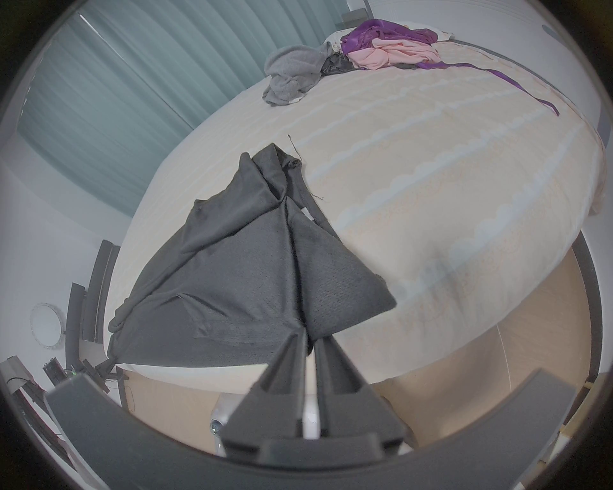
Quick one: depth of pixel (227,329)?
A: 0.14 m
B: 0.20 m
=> A
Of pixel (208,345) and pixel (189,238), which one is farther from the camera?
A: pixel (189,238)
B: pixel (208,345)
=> A
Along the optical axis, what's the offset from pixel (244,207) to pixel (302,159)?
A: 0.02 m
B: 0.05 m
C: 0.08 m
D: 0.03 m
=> D
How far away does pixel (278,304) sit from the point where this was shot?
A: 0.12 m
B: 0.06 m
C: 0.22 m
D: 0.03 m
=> A
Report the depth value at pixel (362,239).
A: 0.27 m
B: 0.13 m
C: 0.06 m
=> B
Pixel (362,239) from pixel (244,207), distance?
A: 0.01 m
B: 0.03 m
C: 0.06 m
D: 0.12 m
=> D
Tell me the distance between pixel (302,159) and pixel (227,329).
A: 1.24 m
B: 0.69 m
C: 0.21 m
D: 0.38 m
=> C
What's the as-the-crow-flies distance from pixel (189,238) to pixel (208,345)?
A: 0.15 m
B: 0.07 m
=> A
